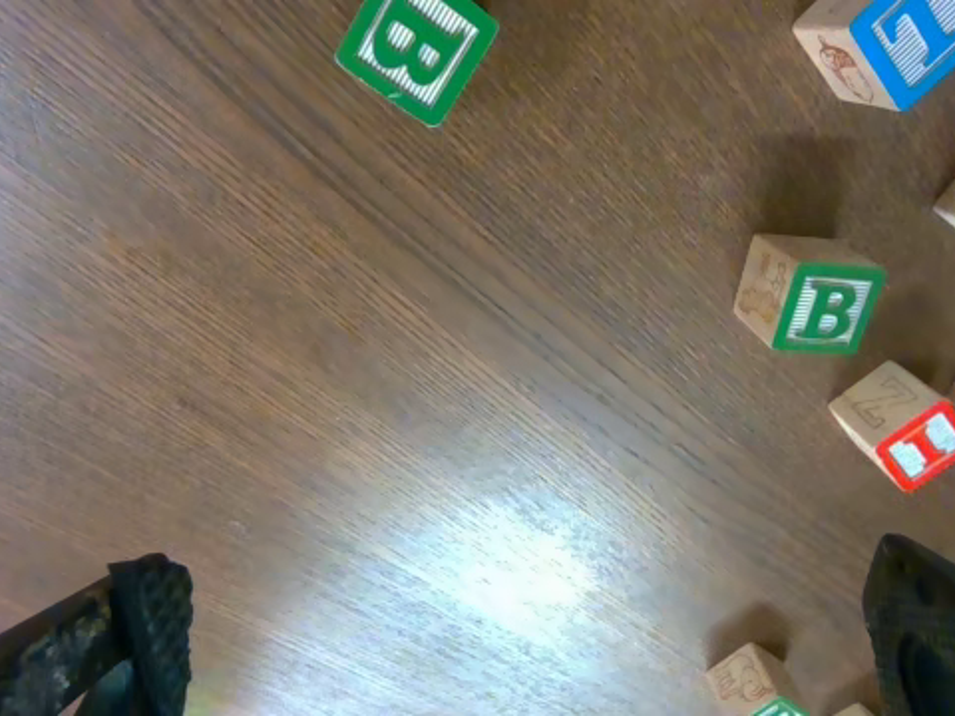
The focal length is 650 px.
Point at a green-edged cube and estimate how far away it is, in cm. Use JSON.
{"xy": [810, 289], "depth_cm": 19.7}
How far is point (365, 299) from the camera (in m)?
0.217
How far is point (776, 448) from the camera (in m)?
0.262
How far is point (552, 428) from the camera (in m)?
0.247
